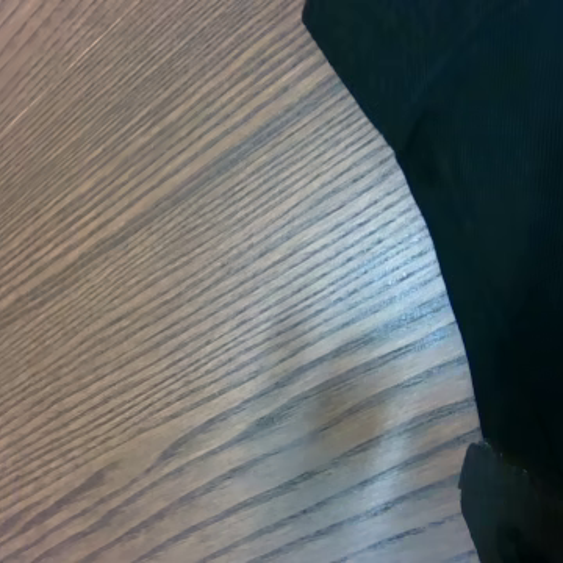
the black garment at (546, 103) offset from the gripper tips along pointing direction: 7.9 cm
lateral move to align with the black garment: right: 9.1 cm
up/down move to align with the black garment (tool frame): up: 5.7 cm
